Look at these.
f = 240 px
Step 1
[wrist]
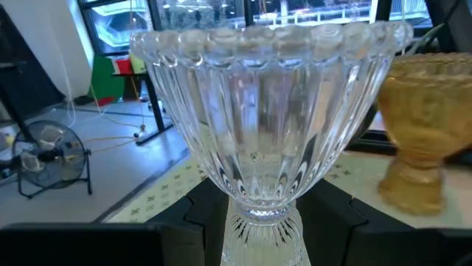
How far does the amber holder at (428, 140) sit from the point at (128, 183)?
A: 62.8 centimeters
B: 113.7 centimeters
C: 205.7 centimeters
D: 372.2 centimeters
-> C
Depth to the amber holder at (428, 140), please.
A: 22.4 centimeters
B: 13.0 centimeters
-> B
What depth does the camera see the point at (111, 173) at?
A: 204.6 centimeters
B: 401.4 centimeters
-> A
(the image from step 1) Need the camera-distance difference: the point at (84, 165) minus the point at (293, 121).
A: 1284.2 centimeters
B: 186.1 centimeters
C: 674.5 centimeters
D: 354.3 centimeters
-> B
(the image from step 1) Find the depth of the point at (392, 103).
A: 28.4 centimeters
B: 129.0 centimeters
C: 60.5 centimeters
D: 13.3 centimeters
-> D
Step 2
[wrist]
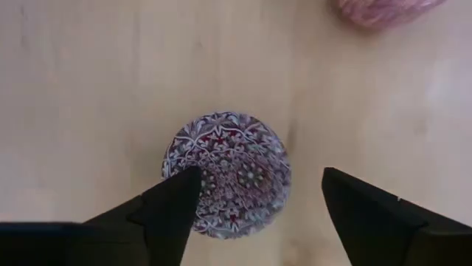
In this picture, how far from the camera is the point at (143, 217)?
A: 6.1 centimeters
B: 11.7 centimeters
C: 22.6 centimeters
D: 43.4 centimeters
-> A
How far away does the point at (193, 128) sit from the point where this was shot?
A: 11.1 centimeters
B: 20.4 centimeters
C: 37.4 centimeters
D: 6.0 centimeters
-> A
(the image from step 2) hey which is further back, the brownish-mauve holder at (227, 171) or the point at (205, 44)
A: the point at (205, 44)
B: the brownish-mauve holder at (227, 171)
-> A
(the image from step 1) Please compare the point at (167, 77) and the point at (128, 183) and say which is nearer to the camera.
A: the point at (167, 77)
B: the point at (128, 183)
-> A
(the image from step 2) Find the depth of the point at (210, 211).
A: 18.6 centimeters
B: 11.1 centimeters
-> B
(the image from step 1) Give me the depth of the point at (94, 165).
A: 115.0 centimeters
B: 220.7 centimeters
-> B
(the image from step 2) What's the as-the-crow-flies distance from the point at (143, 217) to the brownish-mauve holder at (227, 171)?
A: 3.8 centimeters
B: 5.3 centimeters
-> B
